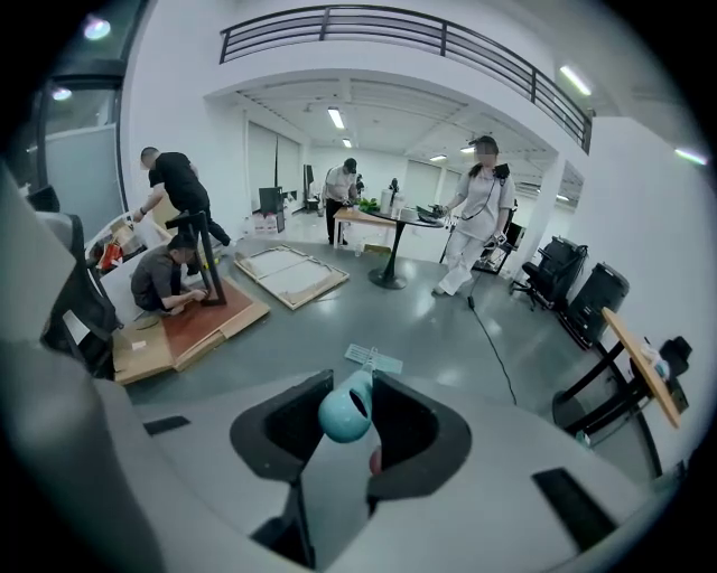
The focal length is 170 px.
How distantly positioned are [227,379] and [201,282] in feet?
3.918

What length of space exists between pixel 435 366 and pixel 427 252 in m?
2.644

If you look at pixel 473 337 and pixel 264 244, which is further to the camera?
pixel 264 244

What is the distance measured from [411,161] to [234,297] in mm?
6964

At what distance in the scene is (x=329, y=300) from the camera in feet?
4.600

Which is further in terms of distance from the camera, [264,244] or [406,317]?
[264,244]

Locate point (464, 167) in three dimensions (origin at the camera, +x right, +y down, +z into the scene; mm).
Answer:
(4079, -4589, 5108)

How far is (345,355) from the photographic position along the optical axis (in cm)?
98.1

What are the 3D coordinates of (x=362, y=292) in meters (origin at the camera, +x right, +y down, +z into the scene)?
(0.036, 0.061, 1.558)

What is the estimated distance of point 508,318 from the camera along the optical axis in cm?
147.8

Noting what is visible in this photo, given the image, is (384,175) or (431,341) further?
(384,175)

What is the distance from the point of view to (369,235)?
4007mm

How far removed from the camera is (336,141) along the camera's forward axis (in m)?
4.530

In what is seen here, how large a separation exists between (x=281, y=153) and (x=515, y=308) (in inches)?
228.10

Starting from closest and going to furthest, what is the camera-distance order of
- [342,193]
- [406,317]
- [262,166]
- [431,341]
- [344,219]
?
[431,341]
[406,317]
[344,219]
[342,193]
[262,166]

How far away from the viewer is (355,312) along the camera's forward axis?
4.323 feet

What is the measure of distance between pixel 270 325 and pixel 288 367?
372 mm

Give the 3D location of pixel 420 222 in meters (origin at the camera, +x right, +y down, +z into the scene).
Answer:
(0.476, -0.490, 1.208)

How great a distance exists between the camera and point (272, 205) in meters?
2.989

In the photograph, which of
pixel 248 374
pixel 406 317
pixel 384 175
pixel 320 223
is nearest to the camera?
pixel 248 374

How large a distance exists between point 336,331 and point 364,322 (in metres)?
0.228

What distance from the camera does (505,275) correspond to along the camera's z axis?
2.566 meters

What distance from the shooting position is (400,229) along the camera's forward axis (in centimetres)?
152.6
